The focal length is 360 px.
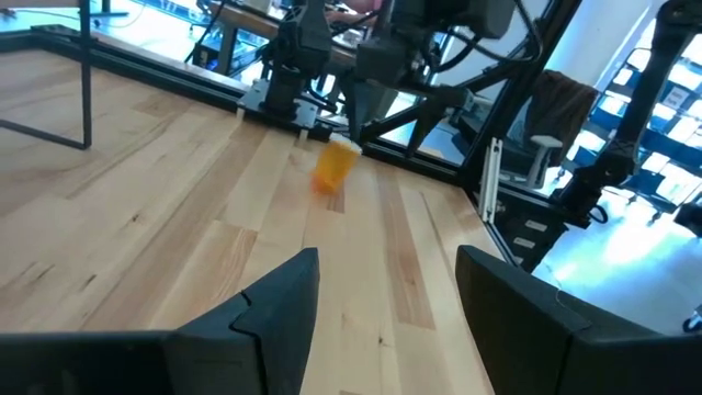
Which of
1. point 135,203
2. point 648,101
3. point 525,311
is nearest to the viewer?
point 525,311

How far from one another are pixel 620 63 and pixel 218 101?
4320 millimetres

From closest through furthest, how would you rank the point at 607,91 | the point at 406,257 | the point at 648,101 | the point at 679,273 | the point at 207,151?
the point at 406,257
the point at 207,151
the point at 648,101
the point at 679,273
the point at 607,91

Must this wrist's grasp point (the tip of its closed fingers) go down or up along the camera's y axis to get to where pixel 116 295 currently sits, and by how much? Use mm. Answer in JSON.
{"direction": "down", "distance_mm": 45}

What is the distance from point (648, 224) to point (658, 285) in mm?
1199

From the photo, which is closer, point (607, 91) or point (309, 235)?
point (309, 235)

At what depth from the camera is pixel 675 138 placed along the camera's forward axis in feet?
11.863

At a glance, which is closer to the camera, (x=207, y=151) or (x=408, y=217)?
(x=207, y=151)

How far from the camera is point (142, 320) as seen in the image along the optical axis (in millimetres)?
227

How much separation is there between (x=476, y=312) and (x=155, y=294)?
235 mm

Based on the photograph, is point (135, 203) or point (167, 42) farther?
point (167, 42)

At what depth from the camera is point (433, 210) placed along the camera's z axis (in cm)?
53.4

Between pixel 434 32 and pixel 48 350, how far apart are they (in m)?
0.407

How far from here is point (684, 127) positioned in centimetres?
358.0

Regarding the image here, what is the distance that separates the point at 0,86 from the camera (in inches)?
15.85

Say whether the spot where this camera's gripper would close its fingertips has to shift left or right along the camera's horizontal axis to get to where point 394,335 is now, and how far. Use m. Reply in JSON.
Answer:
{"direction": "right", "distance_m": 0.023}

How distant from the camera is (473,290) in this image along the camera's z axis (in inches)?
3.64

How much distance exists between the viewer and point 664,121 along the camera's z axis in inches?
141.54

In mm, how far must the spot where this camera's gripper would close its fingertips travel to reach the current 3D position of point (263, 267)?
222

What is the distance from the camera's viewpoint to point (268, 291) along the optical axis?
0.247 feet

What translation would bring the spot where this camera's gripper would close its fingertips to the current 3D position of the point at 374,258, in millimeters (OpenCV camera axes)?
(11, 42, 269)

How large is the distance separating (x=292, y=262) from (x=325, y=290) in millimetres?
227

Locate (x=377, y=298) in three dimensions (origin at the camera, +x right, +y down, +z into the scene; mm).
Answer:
(21, 90, 326)

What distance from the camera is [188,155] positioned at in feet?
1.374

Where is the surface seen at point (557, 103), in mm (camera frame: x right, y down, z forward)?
(1261, -604, 2190)

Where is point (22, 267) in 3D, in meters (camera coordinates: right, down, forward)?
(-0.217, 0.043, 0.230)

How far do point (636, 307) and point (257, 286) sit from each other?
313.1cm
